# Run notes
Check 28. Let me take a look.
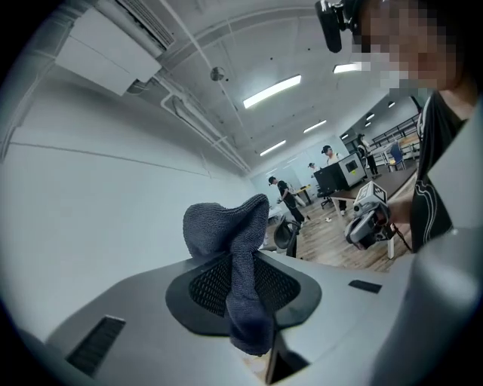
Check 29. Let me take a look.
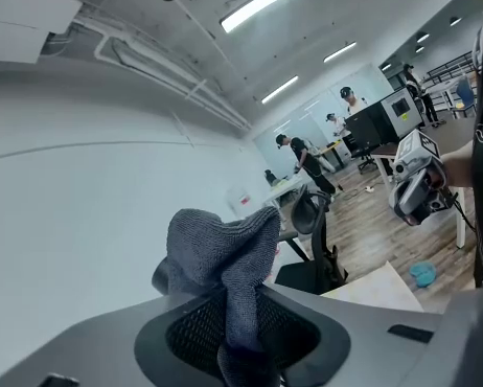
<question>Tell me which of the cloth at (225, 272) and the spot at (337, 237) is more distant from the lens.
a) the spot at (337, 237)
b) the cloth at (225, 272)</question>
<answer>a</answer>
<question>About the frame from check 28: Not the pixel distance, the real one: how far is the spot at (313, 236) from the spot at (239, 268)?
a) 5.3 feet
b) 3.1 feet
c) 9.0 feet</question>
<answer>c</answer>
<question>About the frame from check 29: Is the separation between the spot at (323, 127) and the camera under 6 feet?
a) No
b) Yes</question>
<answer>a</answer>
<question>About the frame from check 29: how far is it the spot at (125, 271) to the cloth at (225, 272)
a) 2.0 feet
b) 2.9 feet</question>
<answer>b</answer>
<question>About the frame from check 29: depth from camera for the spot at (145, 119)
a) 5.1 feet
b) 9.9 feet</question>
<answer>a</answer>
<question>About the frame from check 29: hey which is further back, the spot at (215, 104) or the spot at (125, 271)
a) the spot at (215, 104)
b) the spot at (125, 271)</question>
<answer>a</answer>
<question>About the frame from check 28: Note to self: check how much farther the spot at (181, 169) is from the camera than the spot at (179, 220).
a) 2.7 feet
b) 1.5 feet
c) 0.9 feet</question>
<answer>b</answer>
